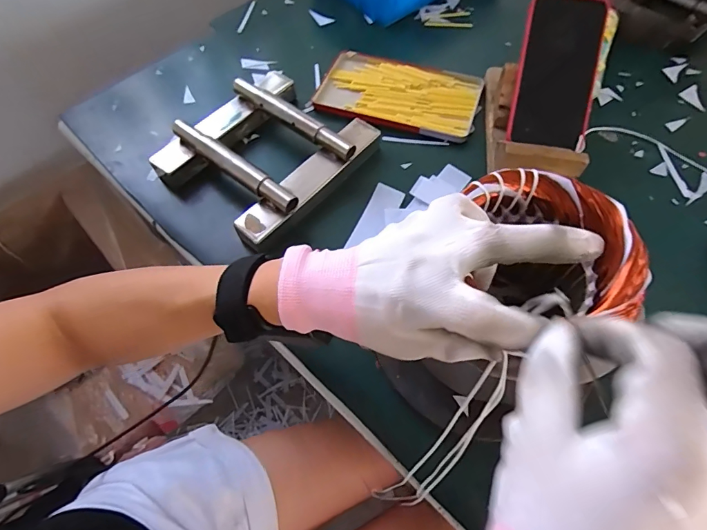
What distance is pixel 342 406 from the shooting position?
1.205 feet

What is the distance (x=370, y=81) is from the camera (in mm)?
540

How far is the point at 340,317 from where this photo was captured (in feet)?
0.82

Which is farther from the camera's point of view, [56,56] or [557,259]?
[56,56]

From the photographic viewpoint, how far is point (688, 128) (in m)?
0.50

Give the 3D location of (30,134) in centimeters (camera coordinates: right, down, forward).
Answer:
(-98.6, -39.8, 126.5)

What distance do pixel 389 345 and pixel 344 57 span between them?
18.13 inches

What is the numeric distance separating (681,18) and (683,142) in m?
0.21

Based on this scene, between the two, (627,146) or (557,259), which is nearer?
(557,259)

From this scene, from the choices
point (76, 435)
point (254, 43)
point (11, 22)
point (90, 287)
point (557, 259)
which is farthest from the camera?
point (11, 22)

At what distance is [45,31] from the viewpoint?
1063mm

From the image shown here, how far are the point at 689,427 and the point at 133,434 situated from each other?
2.070 feet

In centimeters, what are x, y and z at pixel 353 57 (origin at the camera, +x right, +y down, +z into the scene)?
(0.0, -28.3, 56.4)

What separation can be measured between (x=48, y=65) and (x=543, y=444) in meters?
1.45

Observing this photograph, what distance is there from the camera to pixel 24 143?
1280 millimetres

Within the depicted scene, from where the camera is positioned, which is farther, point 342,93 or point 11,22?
point 11,22

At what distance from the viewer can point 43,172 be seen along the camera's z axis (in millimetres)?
864

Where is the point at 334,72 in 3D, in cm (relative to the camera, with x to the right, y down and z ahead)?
(-2.5, -25.8, 55.5)

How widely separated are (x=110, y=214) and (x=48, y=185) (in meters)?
0.13

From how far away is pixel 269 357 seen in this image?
1.08 metres

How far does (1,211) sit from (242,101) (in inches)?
25.58

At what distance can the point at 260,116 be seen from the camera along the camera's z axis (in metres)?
0.50

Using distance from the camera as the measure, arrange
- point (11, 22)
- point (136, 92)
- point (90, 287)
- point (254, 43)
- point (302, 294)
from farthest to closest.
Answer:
point (11, 22) > point (254, 43) > point (136, 92) > point (90, 287) > point (302, 294)
